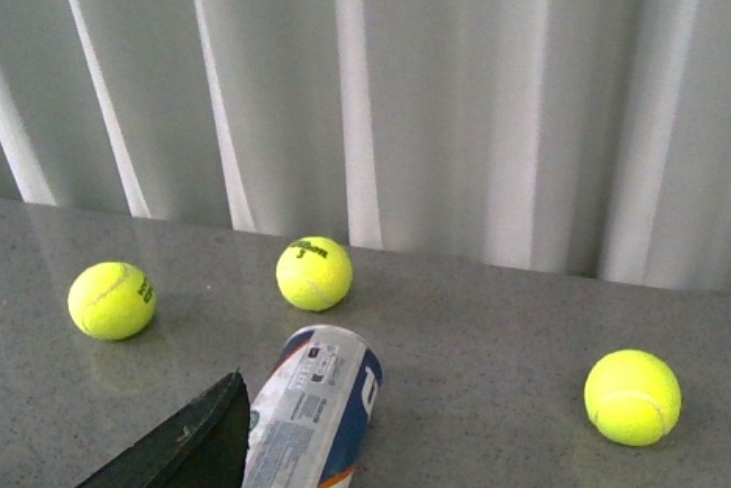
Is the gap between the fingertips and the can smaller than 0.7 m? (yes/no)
Yes
